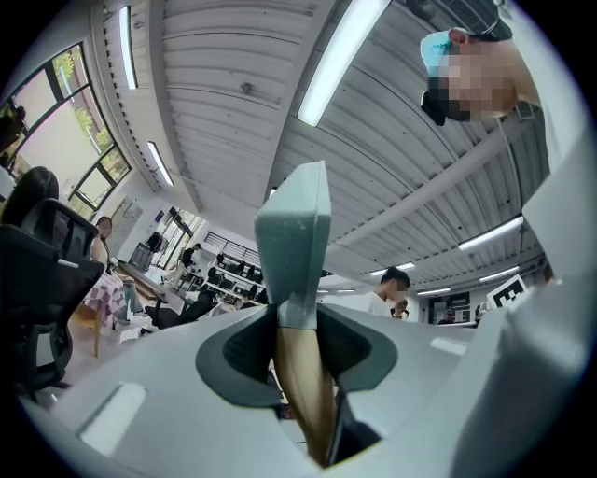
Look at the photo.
the spot at (397, 147) z distance from camera: 1.25 meters
less depth (the spot at (239, 161) vs the spot at (248, 221)): The spot at (239, 161)
camera-to-spot at (253, 197) distance: 2.75 meters
distance from camera to the spot at (348, 211): 2.43 meters
nearest to cam (the spot at (239, 167)|the spot at (172, 218)): The spot at (239, 167)
